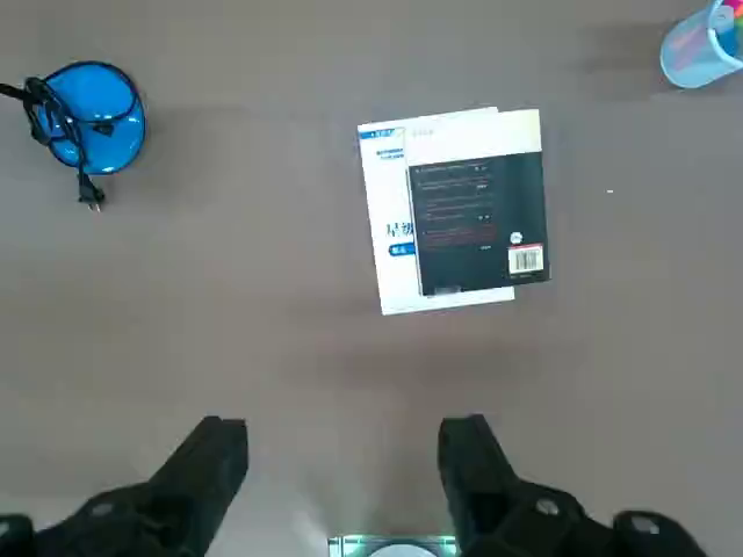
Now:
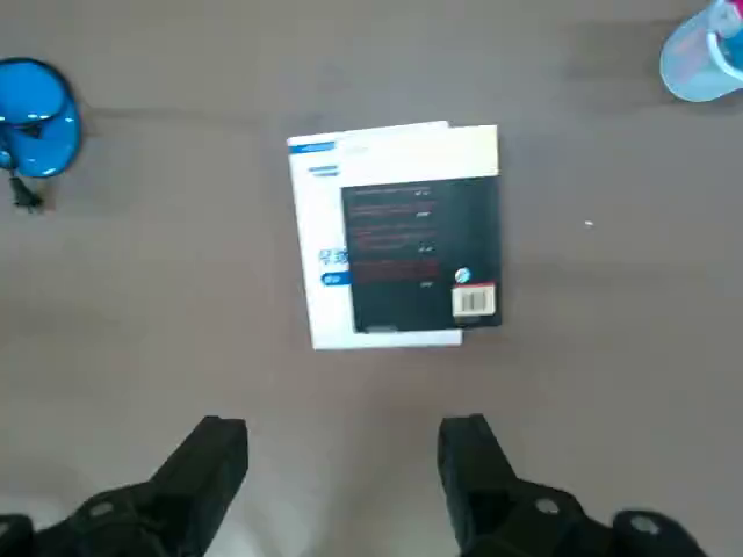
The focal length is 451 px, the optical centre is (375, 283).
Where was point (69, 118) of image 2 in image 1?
[132, 118]
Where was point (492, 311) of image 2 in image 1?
[542, 267]
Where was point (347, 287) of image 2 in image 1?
[413, 255]
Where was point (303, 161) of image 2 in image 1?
[371, 146]
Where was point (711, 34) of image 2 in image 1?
[710, 30]
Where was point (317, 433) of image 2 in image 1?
[379, 398]
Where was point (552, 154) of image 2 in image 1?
[578, 134]
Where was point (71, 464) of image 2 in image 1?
[130, 457]
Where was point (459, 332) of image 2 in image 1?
[512, 288]
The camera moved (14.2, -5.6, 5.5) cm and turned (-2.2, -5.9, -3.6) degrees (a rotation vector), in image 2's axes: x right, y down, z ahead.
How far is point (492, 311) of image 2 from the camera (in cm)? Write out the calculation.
Match in image 1: (542, 267)
Lens distortion: small
Without the rotation = (542, 267) rotated by (2.2, 5.9, 3.6) degrees = (599, 261)
Parallax in x = 599 - 492 = 107 px
Pixels from centre = 599 - 375 = 224 px
Depth = (focal length · move right - pixels from centre · move ahead) / parallax = (451 · 14.2 - 224 · 5.5) / 107 = (6404.2 - 1232) / 107 = 5172.2 / 107 = 48.3 cm
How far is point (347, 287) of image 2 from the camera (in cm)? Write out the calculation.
Match in image 1: (413, 255)
Lens distortion: small
Without the rotation = (413, 255) rotated by (2.2, 5.9, 3.6) degrees = (463, 241)
Parallax in x = 463 - 347 = 116 px
Pixels from centre = 463 - 375 = 88 px
Depth = (focal length · move right - pixels from centre · move ahead) / parallax = (451 · 14.2 - 88 · 5.5) / 116 = (6404.2 - 484) / 116 = 5920.2 / 116 = 51.0 cm
